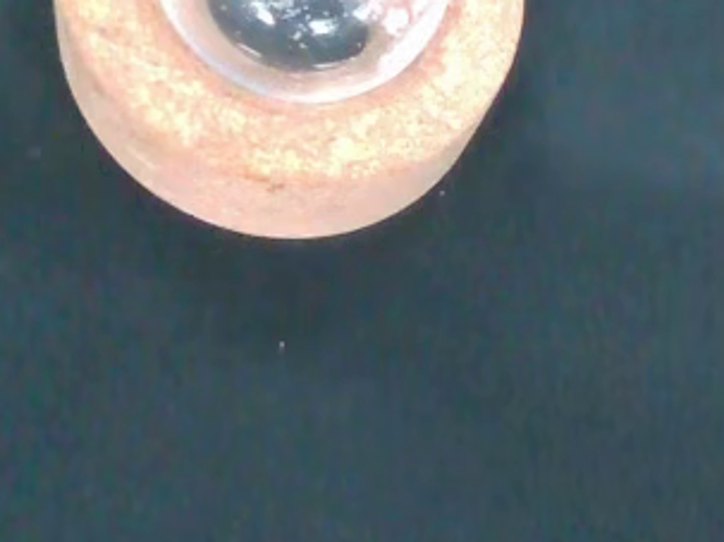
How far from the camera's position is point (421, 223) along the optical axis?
270 mm

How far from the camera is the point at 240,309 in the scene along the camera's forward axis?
0.852 ft

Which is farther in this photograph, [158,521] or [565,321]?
[565,321]

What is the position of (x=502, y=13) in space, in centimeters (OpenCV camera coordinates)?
(2.4, -4.4, 25.2)

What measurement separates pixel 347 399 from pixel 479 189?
48 mm

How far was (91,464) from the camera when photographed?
0.248m

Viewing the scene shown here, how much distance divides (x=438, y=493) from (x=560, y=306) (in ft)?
0.139

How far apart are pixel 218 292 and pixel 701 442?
0.093m

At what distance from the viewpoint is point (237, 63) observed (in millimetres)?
239

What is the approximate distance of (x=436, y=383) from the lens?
262 millimetres

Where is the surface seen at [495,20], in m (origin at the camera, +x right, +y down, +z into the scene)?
(0.023, -0.043, 0.251)

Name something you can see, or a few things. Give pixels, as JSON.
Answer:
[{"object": "cork ring", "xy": [285, 139]}]

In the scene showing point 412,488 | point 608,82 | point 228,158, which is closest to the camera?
point 228,158

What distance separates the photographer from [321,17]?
0.239 m

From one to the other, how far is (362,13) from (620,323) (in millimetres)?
77

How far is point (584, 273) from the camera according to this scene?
272mm

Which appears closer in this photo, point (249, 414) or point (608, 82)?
point (249, 414)

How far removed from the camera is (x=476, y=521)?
0.256 m
